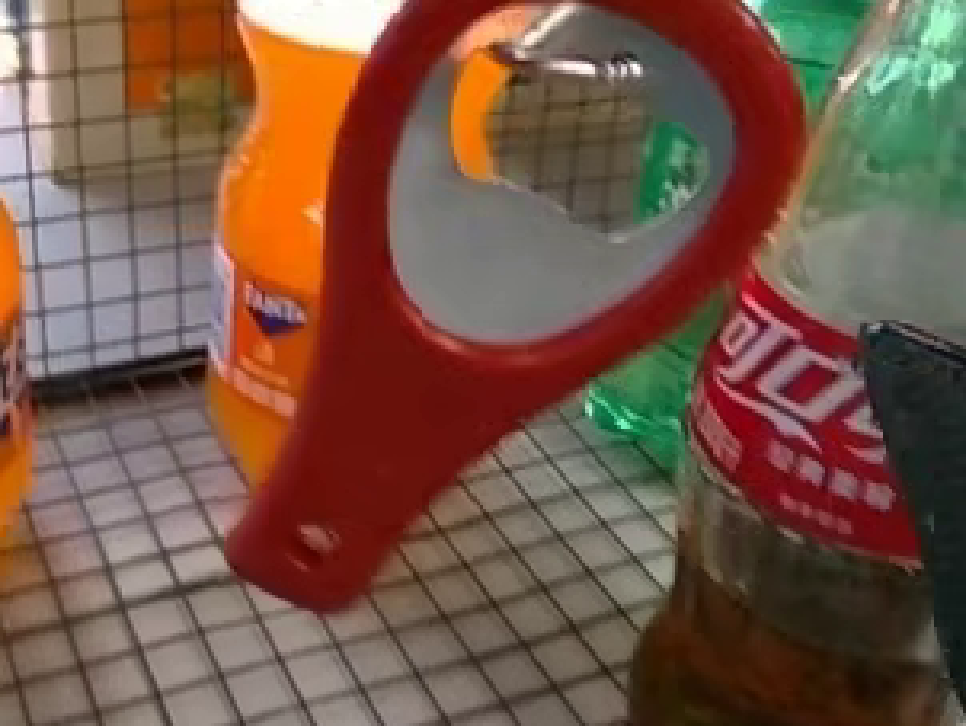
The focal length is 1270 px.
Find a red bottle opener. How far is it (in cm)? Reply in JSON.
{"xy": [471, 302], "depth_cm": 17.1}
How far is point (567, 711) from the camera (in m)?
0.252
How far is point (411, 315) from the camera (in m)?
0.172
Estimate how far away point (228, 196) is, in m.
0.277
